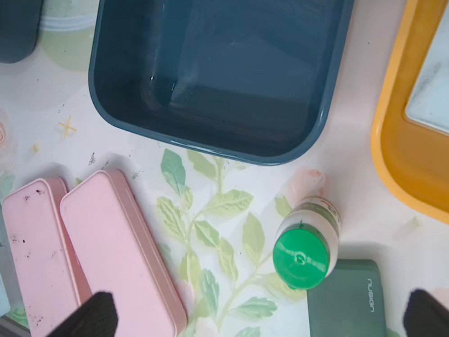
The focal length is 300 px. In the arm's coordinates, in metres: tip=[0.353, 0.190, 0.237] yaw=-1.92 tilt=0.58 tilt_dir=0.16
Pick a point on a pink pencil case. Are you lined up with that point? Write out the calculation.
Pink pencil case: pixel (103, 219)
Where the gripper would land: (326, 190)
Gap right in the image ~ -0.255 m
Gap up in the image ~ -0.042 m
Image right, in the arm's axes = (cos(yaw), sin(yaw)) = (cos(-1.92), sin(-1.92)) = (-0.342, -0.940)
Image up, in the arm's axes = (-sin(yaw), cos(yaw)) = (0.940, -0.342)
Move = gap right * image right + gap up * image up = -0.255 * (-0.342, -0.940) + (-0.042) * (0.940, -0.342) = (0.048, 0.254) m
Target = tip + move = (0.353, 0.190) + (0.048, 0.254) = (0.401, 0.444) m
Distance to move = sqrt(0.048**2 + 0.254**2) = 0.258 m
Lined up (within 0.02 m)? 0.258 >= 0.02, so no
